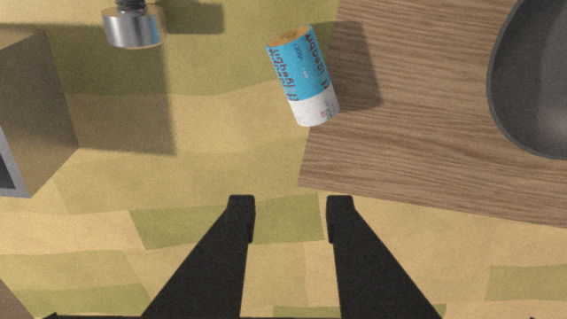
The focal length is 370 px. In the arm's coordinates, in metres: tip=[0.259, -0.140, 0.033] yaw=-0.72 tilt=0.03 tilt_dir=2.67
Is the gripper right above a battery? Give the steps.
Battery: at (303, 75)
Spot straight below the gripper: (295, 89)
Error right in the picture ≈ 0.005 m
Error up in the picture ≈ 0.010 m
Picture right, in the arm's axes = (cos(yaw), sin(yaw)) = (cos(-0.72), sin(-0.72)) = (0.752, -0.659)
Picture up, in the arm's axes = (-sin(yaw), cos(yaw)) = (0.659, 0.752)
Move = error right × picture right + error up × picture up = 0.005 × (0.752, -0.659) + 0.010 × (0.659, 0.752) = (0.010, 0.004) m
Goal = tip + move = (0.259, -0.140) + (0.010, 0.004) = (0.269, -0.136) m
Length of the move = √(0.010² + 0.004²) = 0.011 m
Lined up (within 0.02 m)? 0.011 < 0.02, so yes
